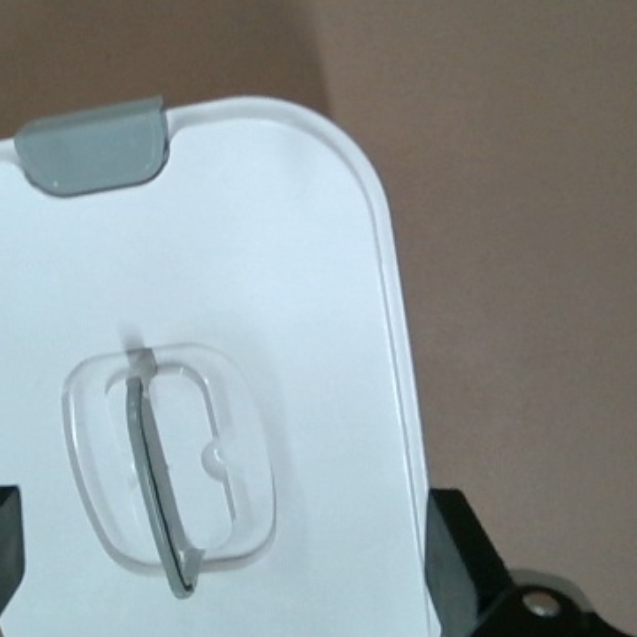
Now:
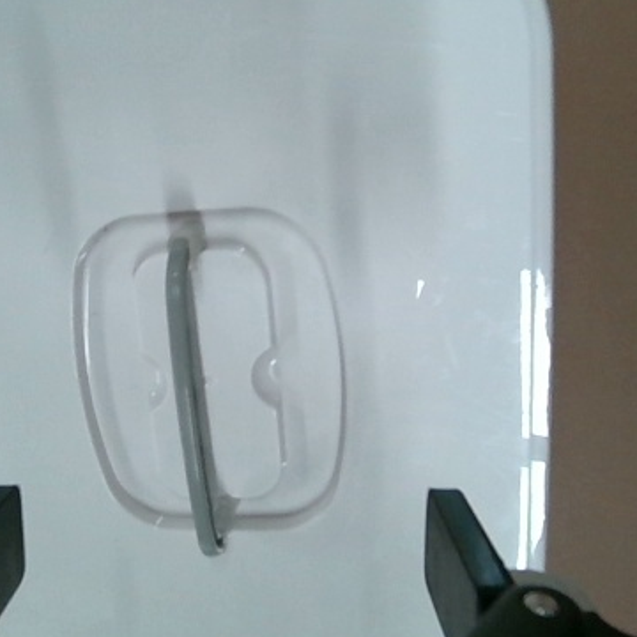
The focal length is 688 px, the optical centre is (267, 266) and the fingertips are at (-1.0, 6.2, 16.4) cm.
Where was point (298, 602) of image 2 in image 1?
[255, 622]
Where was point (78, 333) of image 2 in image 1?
[69, 439]
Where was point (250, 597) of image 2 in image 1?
[218, 621]
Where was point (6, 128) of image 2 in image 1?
out of view
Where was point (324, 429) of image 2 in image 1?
[261, 492]
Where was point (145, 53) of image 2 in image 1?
[95, 242]
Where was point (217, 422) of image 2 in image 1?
[180, 495]
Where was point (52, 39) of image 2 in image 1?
[25, 236]
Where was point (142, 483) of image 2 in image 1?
[129, 544]
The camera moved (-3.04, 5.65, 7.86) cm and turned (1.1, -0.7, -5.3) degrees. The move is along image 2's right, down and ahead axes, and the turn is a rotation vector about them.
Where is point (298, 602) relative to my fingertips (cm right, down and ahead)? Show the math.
Same point in image 1: (255, 622)
Lens distortion: small
Without the rotation = (255, 622) rotated by (-1.1, 0.7, 5.3) degrees = (230, 636)
Shift in x = 230 - 298 = -68 px
Pixels from centre = 230 - 267 = -37 px
Depth = (focal length * move right - pixels from centre * move ahead) / shift = (688 * (-3.04) - (-37) * 7.86) / (-68) = (-2091.52 - (-290.82)) / (-68) = -1800.7 / (-68) = 26.5 cm
Right of the camera: about 1.2 cm
Down from the camera: about 13.1 cm
From the fingertips = (right, down, depth) - fingertips = (1.2, 13.1, 26.5) - (-1.0, 6.2, 16.4) = (2.2, 6.9, 10.1) cm
Between the fingers? no
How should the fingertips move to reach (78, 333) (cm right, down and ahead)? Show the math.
Same point in image 1: (69, 439)
Lens distortion: small
Without the rotation = (69, 439) rotated by (-1.1, 0.7, 5.3) degrees = (61, 434)
Shift in y = 434 - 333 = 101 px
Pixels from centre = 434 - 266 = 168 px
Depth = (focal length * move down - pixels from centre * move ahead) / shift = (688 * 5.65 - 168 * 7.86) / 101 = (3887.2 - 1320.48) / 101 = 2566.72 / 101 = 25.4 cm
Right of the camera = (x - centre x) * depth / focal length = (78 - 267) * 25.4 / 688 = -7.0 cm
Down from the camera = (y - centre y) * depth / focal length = (333 - 266) * 25.4 / 688 = 2.5 cm
From the fingertips = (right, down, depth) - fingertips = (-7.0, 2.5, 25.4) - (-1.0, 6.2, 16.4) = (-6.0, -3.7, 9.0) cm
Between the fingers? no
